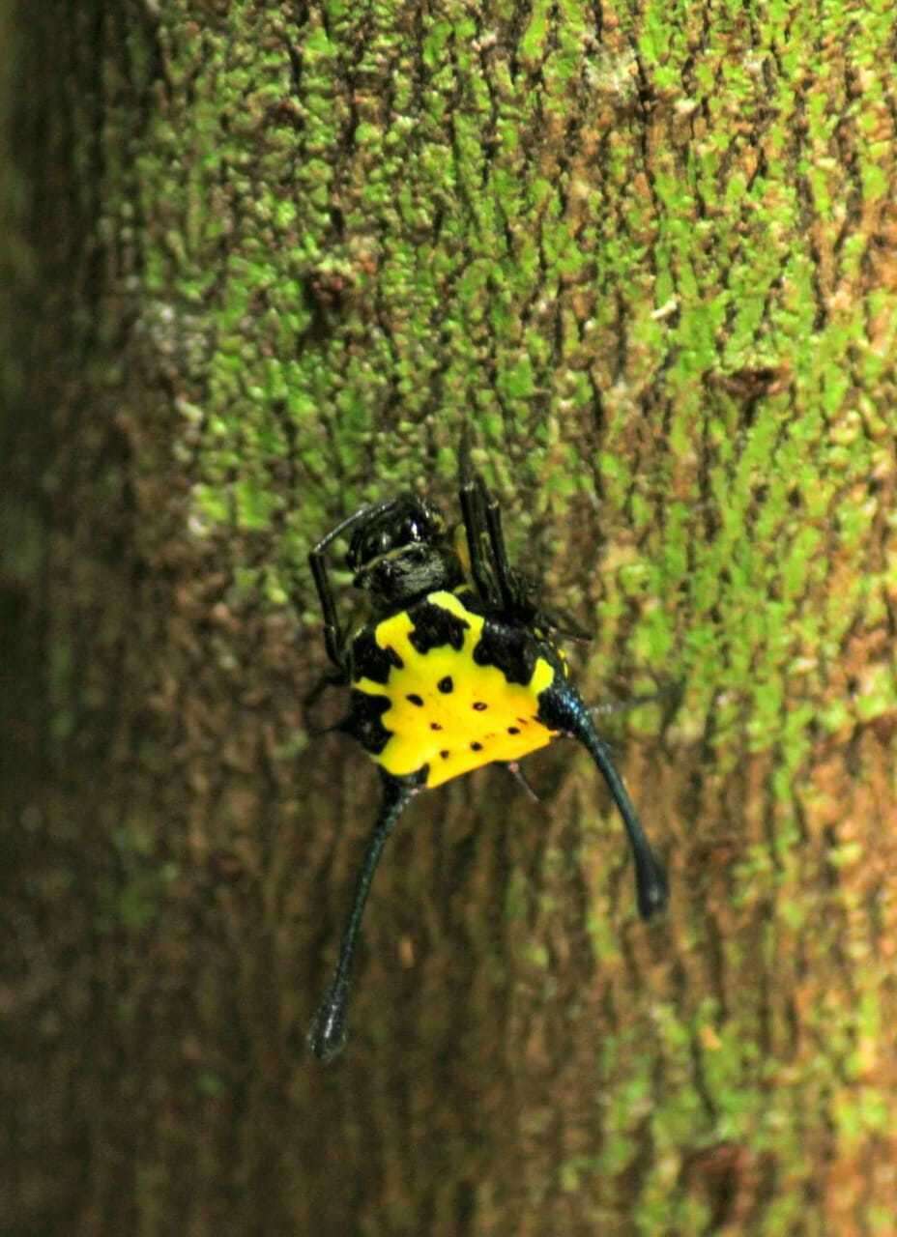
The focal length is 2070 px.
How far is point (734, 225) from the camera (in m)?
0.080
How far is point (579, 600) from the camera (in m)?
0.085
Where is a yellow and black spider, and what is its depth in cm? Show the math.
Pixel: (447, 683)
Edges: (343, 1044), (462, 480)
Size in pixels = sqrt((462 - 343)**2 + (1044 - 480)**2) = 576 px
Real size ~ 2.3 cm
Depth = focal length * real size / size in pixels = 2070 * 2.3 / 576 = 8.3 cm
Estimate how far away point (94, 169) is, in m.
0.087
